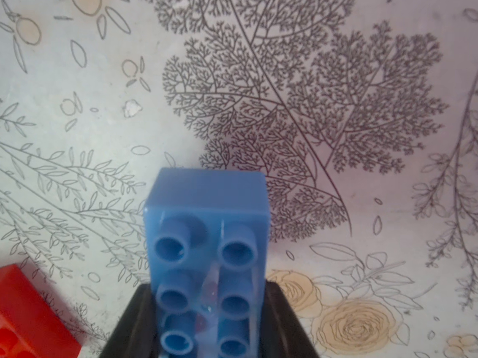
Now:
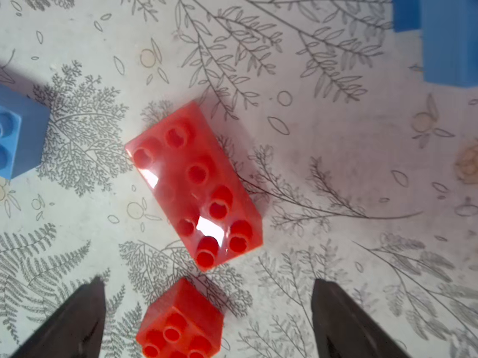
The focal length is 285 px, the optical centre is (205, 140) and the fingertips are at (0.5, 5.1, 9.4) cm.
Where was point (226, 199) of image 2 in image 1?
out of view
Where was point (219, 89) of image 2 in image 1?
[37, 261]
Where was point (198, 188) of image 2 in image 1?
[1, 357]
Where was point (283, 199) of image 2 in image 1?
[97, 337]
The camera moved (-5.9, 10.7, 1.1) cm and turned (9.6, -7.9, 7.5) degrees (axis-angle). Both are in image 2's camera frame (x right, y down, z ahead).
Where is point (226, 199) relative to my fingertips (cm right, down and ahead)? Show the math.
Match in image 1: out of view, so can't triangulate
Depth by eye ≈ 11.4 cm
Right of the camera ≈ 0.9 cm
Down from the camera ≈ 2.2 cm
From the fingertips = (right, down, depth) - fingertips = (0.9, 2.2, 11.4) - (0.5, 5.1, 9.4) = (0.4, -2.9, 2.0) cm
Between the fingers? no
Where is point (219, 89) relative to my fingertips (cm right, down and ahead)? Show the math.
Match in image 1: (37, 261)
Lens distortion: small
With the camera's turn undone = (37, 261) rotated by (-9.6, 7.9, -7.5) degrees = (94, 331)
Parallax in y = 331 - 89 = 242 px
Pixels from centre = 331 - 140 = 191 px
Depth = (focal length * move down - pixels from centre * move ahead) / parallax = (285 * 10.7 - 191 * 1.1) / 242 = (3049.5 - 210.1) / 242 = 2839.4 / 242 = 11.7 cm
Right of the camera = (x - centre x) * depth / focal length = (219 - 205) * 11.7 / 285 = 0.6 cm
Down from the camera = (y - centre y) * depth / focal length = (89 - 140) * 11.7 / 285 = -2.1 cm
From the fingertips = (right, down, depth) - fingertips = (0.6, -2.1, 11.7) - (0.5, 5.1, 9.4) = (0.1, -7.2, 2.3) cm
Between the fingers? no
